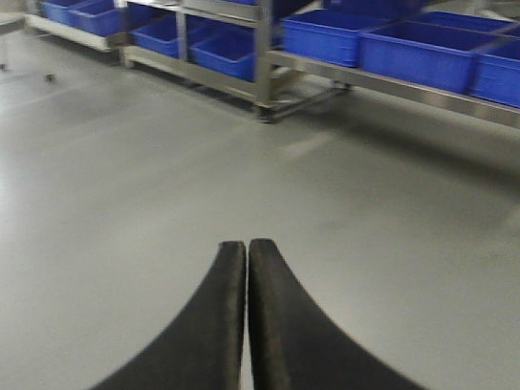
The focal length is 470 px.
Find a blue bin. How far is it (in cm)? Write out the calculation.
Position in the image: (429, 54)
Edge pixels: (361, 43), (474, 63)
Size in the image = √((474 − 361)² + (63 − 43)²) = 115 px
Physical size ≈ 46.9 cm
Depth = focal length × physical size ÷ size in the image = 470 × 46.9 ÷ 115 = 191.7 cm
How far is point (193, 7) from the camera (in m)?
2.73
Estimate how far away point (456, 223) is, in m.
1.73
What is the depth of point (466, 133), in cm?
240.7
